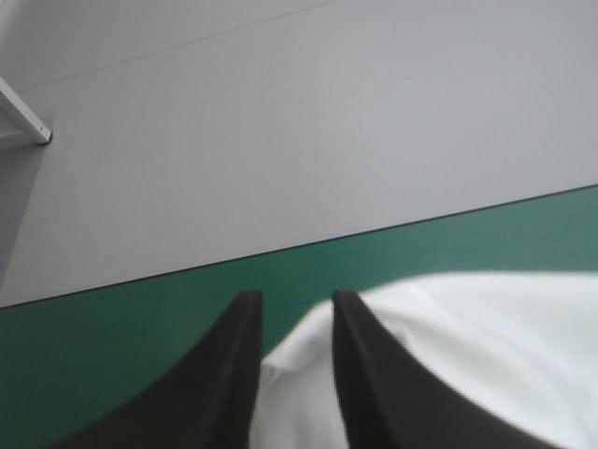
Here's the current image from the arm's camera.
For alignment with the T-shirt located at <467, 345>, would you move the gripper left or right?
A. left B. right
B
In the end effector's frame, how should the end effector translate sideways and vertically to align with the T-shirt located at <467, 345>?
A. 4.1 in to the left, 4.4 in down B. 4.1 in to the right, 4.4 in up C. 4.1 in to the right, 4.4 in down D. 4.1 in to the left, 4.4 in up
C
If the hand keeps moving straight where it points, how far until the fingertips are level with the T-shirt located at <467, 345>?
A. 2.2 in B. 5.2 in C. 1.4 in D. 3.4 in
B
